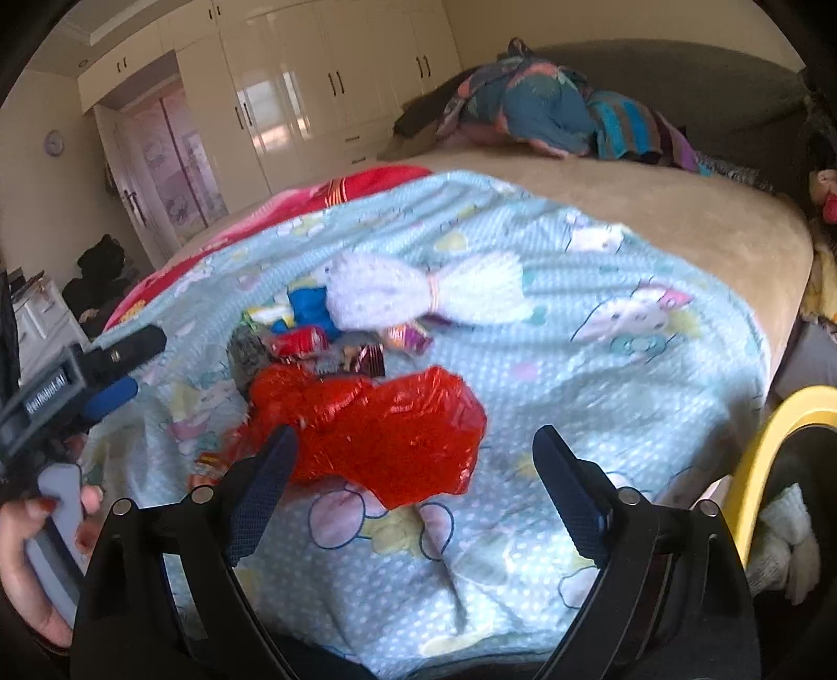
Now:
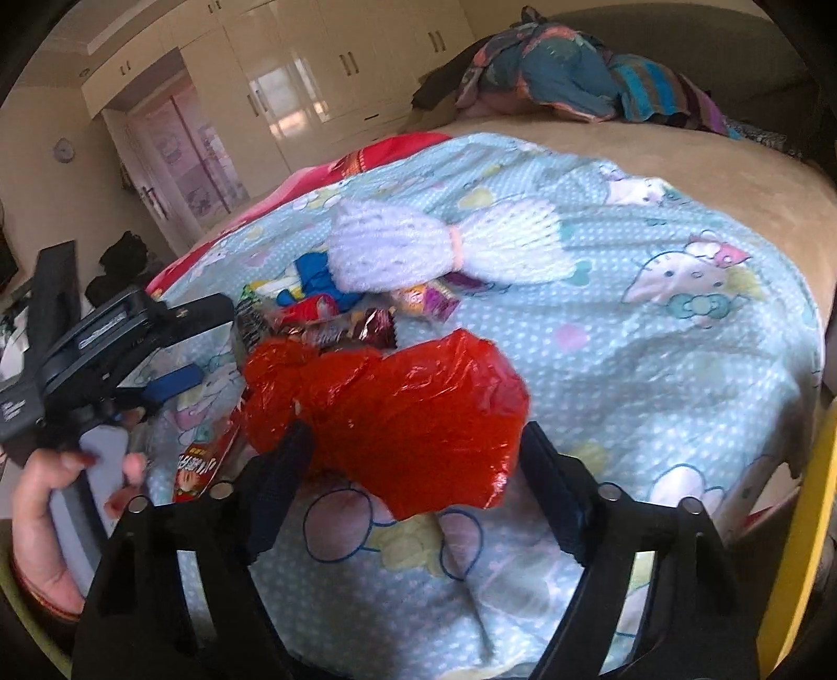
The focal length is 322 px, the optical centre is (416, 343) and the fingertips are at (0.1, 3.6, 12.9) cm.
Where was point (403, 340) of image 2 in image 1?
[387, 371]
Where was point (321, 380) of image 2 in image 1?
[322, 402]
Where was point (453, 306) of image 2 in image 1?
[428, 342]
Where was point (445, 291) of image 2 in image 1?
[422, 330]
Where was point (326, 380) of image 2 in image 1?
[327, 402]
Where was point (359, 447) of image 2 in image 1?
[355, 456]
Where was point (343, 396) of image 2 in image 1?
[342, 416]
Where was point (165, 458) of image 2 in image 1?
[166, 465]
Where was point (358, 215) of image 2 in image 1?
[355, 266]
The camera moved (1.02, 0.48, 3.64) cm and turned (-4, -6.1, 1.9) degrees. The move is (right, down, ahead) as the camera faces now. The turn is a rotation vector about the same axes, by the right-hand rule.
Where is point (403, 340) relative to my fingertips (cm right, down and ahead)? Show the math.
Match in image 1: (387, 371)
Lens distortion: small
With the camera's turn undone = (387, 371) rotated by (4, 6.1, -1.9) degrees = (422, 349)
Parallax in x = 422 - 403 = 19 px
Pixels from centre = 422 - 416 = 6 px
Depth = (focal length · move right - pixels from centre · move ahead) / parallax = (322 · 1.02 - 6 · 3.64) / 19 = (328.44 - 21.84) / 19 = 306.6 / 19 = 16.1 cm
Right of the camera = (x - centre x) · depth / focal length = (403 - 416) · 16.1 / 322 = -0.7 cm
Down from the camera = (y - centre y) · depth / focal length = (340 - 343) · 16.1 / 322 = -0.2 cm
Offset = (right, down, depth) - fingertips = (-0.7, -0.2, 16.1) - (0.1, 3.6, 12.9) = (-0.8, -3.8, 3.2) cm
Between the fingers? no
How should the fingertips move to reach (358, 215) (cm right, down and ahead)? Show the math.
Match in image 1: (355, 266)
Lens distortion: too large to triangulate
Depth ≈ 15.8 cm
Right of the camera ≈ -3.1 cm
Down from the camera ≈ -6.7 cm
Offset = (right, down, depth) - fingertips = (-3.1, -6.7, 15.8) - (0.1, 3.6, 12.9) = (-3.2, -10.3, 2.9) cm
Between the fingers? no
